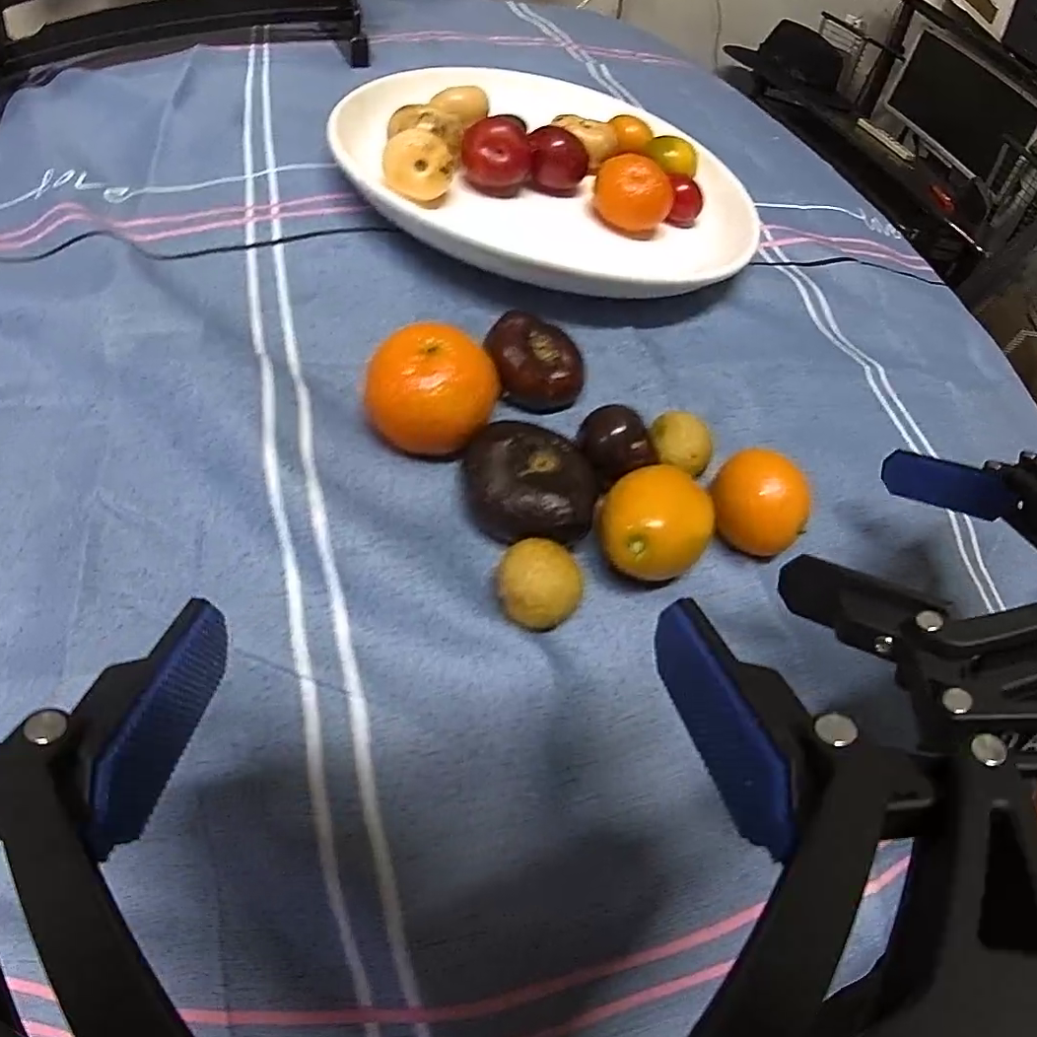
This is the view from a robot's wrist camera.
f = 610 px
What would you say the width of the large orange near x=430, y=388 is, in centimetres? Leave out the unit.
Answer:
4.5
Estimate depth: the dark fruit near x=539, y=366. I need it in centimetres. Leave out the unit.
Answer:
22.7
Guess how far the black framed stand near x=331, y=15 is from the lens. I need it in centimetres. Leave out the unit.
Answer:
46.1
